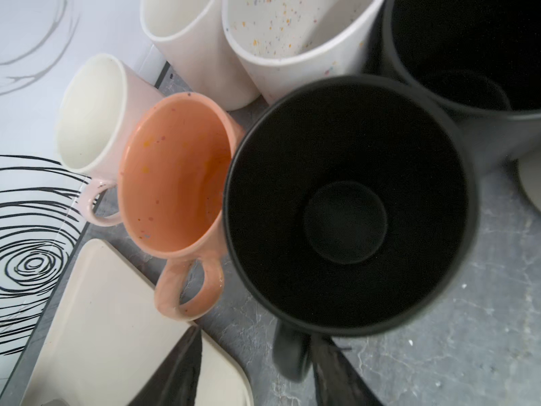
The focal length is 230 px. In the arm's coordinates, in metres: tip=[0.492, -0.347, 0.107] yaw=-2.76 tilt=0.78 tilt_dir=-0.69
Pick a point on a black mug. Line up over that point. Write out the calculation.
Black mug: pixel (351, 203)
Going straight down, the gripper lands at: (305, 299)
Error right in the image ≈ 0.040 m
Error up in the image ≈ 0.067 m
Image right, in the arm's axes = (cos(yaw), sin(yaw)) = (cos(-2.76), sin(-2.76)) = (-0.928, -0.372)
Image up, in the arm's axes = (-sin(yaw), cos(yaw)) = (0.372, -0.928)
Move = error right · image right + error up · image up = 0.040 · (-0.928, -0.372) + 0.067 · (0.372, -0.928) = (-0.012, -0.077) m
New position = tip + move = (0.492, -0.347) + (-0.012, -0.077) = (0.480, -0.424) m
Distance to move = √((-0.012)² + (-0.077)²) = 0.078 m
Lined up before the move (within 0.02 m)? 0.078 ≥ 0.02, so no
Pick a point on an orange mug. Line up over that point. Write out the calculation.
Orange mug: pixel (180, 148)
Going straight down, the gripper lands at: (305, 299)
Error right in the image ≈ -0.072 m
Error up in the image ≈ 0.104 m
Image right, in the arm's axes = (cos(yaw), sin(yaw)) = (cos(-2.76), sin(-2.76)) = (-0.928, -0.372)
Image up, in the arm's axes = (-sin(yaw), cos(yaw)) = (0.372, -0.928)
Move = error right · image right + error up · image up = -0.072 · (-0.928, -0.372) + 0.104 · (0.372, -0.928) = (0.106, -0.070) m
New position = tip + move = (0.492, -0.347) + (0.106, -0.070) = (0.598, -0.417) m
Distance to move = √(0.106² + (-0.070)²) = 0.127 m
Lined up before the move (within 0.02 m)? 0.127 ≥ 0.02, so no
